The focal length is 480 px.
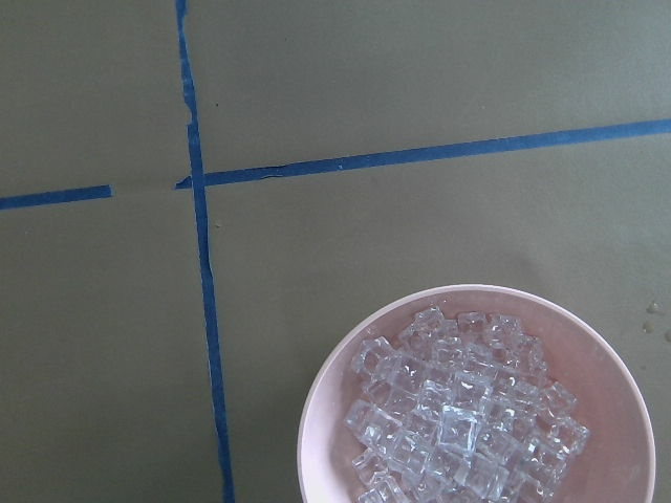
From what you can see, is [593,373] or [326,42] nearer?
[593,373]

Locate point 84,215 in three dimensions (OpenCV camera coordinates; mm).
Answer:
(-205, -28, 395)

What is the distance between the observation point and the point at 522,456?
324 mm

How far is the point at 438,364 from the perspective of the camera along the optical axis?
0.336 meters

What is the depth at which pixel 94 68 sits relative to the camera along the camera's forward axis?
0.393 metres

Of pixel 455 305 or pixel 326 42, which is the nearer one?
pixel 455 305

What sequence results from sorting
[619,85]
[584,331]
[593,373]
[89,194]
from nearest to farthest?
[584,331] < [593,373] < [619,85] < [89,194]

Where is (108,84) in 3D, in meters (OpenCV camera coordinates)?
(-0.185, -0.134, 0.392)

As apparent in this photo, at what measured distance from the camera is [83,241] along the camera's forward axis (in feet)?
1.295

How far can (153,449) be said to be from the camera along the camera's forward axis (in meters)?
0.393

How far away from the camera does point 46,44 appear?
0.396m

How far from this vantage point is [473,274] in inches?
14.71

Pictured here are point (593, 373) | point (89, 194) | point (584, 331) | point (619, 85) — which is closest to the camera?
point (584, 331)

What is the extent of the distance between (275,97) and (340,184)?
86 millimetres

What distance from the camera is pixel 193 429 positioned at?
0.390 meters

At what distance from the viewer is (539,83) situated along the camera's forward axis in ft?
1.209

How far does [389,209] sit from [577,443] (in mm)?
208

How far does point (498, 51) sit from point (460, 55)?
0.094 feet

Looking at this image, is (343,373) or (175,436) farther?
(175,436)

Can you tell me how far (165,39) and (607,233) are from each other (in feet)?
1.237

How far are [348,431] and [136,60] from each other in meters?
0.333

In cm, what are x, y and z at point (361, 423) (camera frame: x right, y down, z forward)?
(1.7, 12.2, 34.0)

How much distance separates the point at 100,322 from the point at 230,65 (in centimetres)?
23.2
